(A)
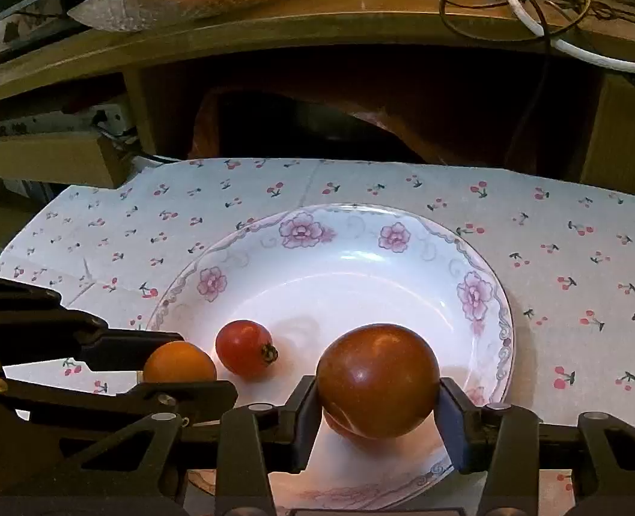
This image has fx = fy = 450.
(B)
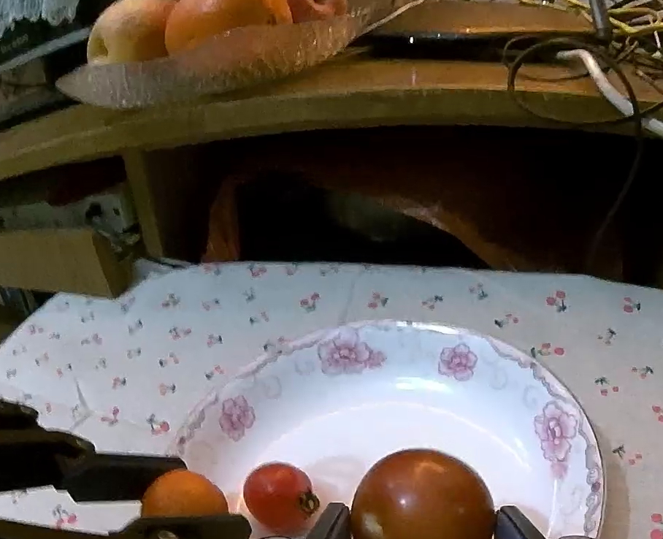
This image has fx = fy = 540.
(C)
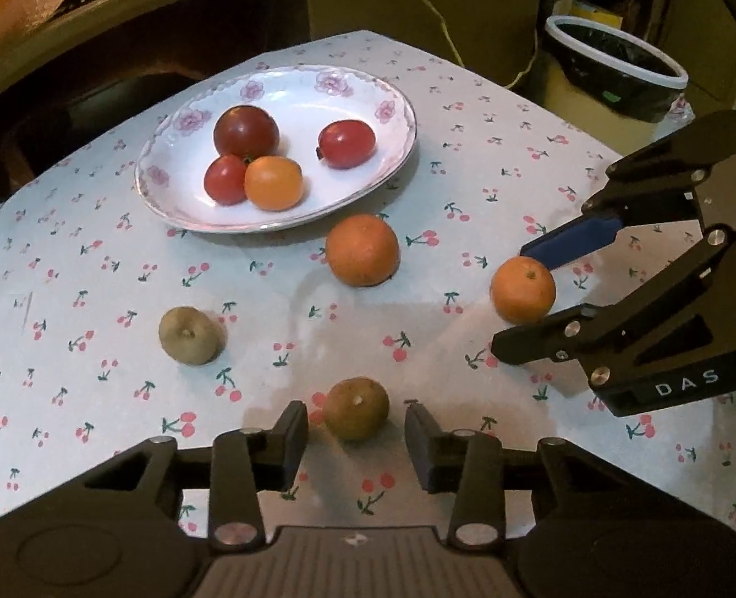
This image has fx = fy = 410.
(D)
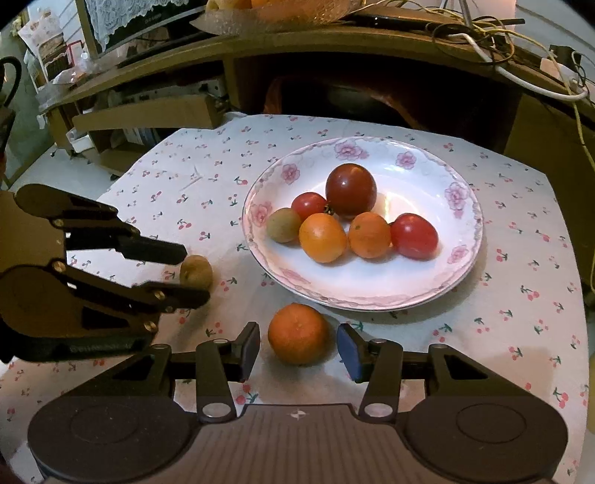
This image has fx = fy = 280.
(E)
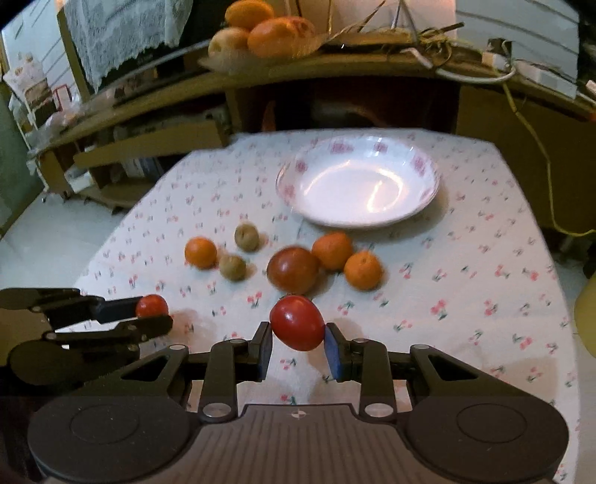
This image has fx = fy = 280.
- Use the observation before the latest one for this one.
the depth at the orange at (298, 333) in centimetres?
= 14.3
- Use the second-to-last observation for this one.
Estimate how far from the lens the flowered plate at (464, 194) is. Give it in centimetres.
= 18.9
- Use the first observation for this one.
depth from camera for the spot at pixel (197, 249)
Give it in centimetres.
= 31.8
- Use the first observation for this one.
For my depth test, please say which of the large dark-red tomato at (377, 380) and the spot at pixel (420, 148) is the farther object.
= spot at pixel (420, 148)
